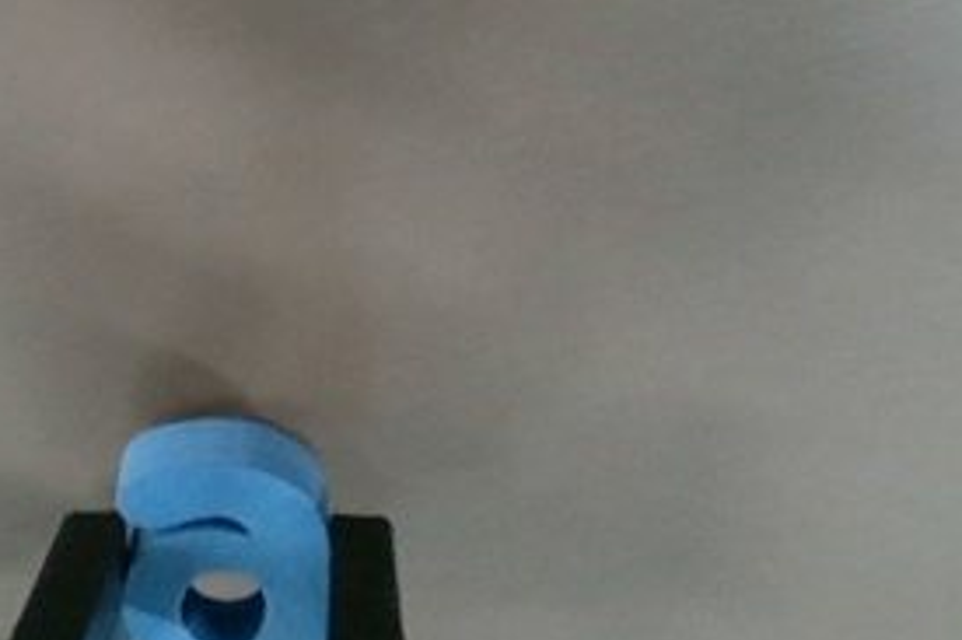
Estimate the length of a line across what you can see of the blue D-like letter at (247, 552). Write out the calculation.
Physical span ≈ 2.2 cm
Edges: (134, 552), (330, 552)
Span in the image = 330 − 134 = 196 px
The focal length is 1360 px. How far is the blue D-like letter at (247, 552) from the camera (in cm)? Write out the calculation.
Depth = focal length × physical span ÷ span in the image = 1360 × 2.2 ÷ 196 = 15.3 cm
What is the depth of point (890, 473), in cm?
17.2
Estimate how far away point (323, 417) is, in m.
0.164
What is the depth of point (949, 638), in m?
0.183
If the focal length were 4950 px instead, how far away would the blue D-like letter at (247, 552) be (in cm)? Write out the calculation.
Depth = focal length × physical span ÷ span in the image = 4950 × 2.2 ÷ 196 = 55.6 cm
